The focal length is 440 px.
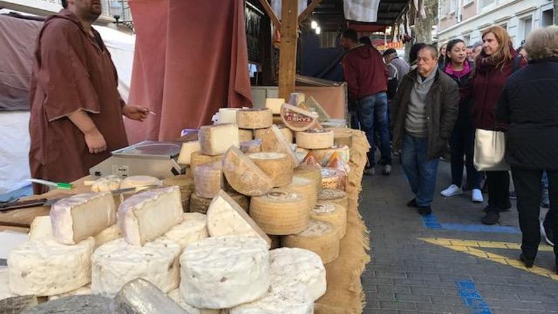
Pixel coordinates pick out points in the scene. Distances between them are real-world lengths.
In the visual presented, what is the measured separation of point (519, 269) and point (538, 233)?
0.36 meters

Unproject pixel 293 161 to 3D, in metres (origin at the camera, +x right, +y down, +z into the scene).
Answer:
(0.06, 0.02, 1.82)

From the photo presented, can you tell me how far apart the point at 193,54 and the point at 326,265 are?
2857 mm

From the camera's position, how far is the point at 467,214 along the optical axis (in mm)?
5027

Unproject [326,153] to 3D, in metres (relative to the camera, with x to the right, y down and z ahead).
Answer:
(0.26, -0.02, 2.39)

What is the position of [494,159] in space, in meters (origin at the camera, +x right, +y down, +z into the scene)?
(1.93, 0.02, 3.91)

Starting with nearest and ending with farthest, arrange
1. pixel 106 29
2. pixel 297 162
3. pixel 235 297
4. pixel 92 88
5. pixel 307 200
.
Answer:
pixel 235 297
pixel 307 200
pixel 297 162
pixel 92 88
pixel 106 29

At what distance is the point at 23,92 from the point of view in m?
5.64

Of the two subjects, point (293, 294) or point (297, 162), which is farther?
point (297, 162)

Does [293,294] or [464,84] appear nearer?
[293,294]

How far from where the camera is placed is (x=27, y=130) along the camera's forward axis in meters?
5.56

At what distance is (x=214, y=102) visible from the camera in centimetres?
393

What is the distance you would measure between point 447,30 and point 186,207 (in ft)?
93.8

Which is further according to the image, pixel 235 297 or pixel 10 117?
pixel 10 117

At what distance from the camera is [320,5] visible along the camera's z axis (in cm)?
812

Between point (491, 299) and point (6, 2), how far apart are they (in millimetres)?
8543

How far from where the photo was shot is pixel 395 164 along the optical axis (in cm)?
764

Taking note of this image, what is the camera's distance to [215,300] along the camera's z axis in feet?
3.42

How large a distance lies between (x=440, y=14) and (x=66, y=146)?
1213 inches

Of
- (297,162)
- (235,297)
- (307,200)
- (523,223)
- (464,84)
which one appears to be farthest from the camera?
(464,84)

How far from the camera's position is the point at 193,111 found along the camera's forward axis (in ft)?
13.1

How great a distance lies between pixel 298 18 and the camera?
3.87 metres

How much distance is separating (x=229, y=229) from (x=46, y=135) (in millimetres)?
1877
